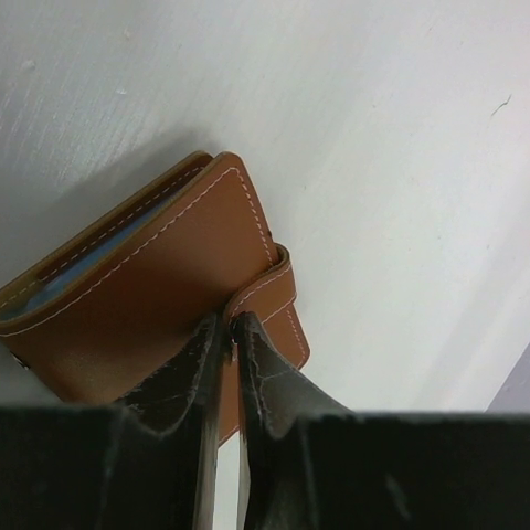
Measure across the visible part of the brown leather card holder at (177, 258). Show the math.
True size: about 7.6 cm
Edges: (57, 393), (273, 241)
Apparent size = sqrt((273 - 57)^2 + (393 - 241)^2) = 264 px
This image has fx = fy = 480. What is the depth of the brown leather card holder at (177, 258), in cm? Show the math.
Distance from the camera = focal length * true size / apparent size = 480 * 7.6 / 264 = 13.8 cm
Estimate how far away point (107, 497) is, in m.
0.030
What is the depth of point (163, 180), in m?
0.128
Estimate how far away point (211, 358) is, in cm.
10.4
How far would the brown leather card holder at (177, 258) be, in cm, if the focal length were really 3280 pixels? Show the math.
Distance from the camera = focal length * true size / apparent size = 3280 * 7.6 / 264 = 94.4 cm
